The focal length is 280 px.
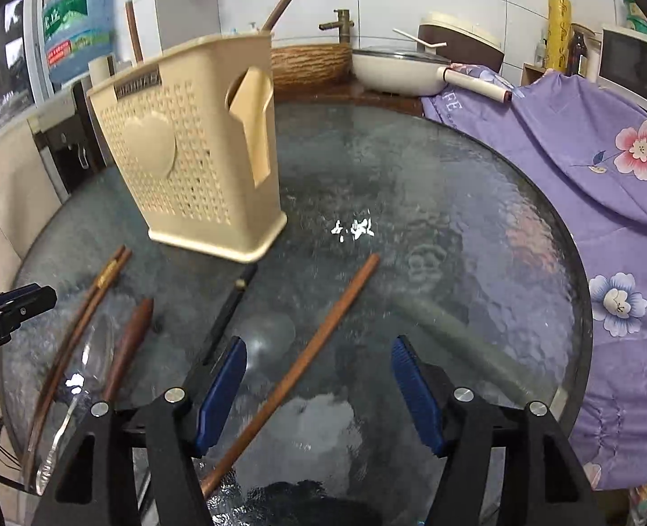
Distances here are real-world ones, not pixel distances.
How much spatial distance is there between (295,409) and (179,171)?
0.535 ft

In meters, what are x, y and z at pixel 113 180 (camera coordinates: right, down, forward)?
(-0.369, -0.148, 0.366)

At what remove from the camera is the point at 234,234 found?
18.9 cm

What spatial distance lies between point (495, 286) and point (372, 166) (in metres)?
0.202

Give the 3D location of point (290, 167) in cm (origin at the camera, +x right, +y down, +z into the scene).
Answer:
(-4.0, -11.4, 31.7)

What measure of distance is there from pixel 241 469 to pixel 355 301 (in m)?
0.124

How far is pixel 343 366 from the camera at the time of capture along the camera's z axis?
0.147m

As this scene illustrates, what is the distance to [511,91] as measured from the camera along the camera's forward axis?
17.28 inches

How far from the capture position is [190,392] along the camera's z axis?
72mm

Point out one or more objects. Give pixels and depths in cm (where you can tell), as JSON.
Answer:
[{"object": "wooden-handled utensil", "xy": [131, 337], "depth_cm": 14.4}, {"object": "black chopstick", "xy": [232, 310], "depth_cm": 17.3}, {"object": "single brown chopstick", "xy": [317, 337], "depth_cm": 15.8}, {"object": "purple flowered cloth", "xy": [587, 167]}, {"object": "beige perforated utensil holder", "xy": [201, 157], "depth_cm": 14.5}, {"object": "gold band", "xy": [106, 276]}]

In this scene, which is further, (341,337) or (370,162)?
(370,162)

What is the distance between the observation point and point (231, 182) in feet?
0.514

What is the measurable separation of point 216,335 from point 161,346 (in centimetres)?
4.3

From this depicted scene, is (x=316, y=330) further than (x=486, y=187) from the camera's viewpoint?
No

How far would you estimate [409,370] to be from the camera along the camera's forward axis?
0.093m

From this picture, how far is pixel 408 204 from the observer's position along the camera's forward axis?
0.255 metres

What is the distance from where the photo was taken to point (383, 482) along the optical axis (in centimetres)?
10.0

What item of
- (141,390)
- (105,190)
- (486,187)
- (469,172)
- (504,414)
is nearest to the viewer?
(504,414)
